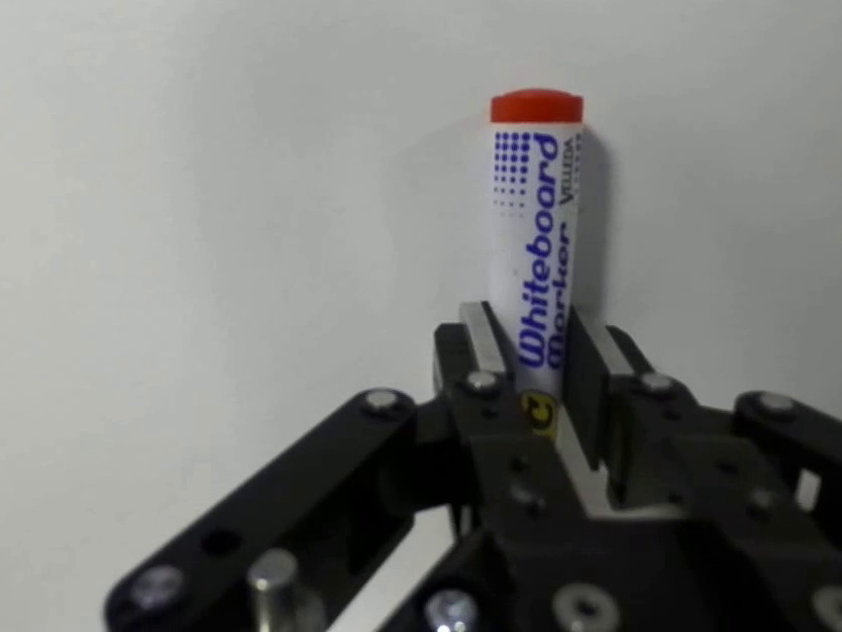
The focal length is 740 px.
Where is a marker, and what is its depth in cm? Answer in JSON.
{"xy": [534, 218], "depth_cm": 15.7}
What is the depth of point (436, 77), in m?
0.174
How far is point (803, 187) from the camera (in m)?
0.173
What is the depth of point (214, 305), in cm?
18.9
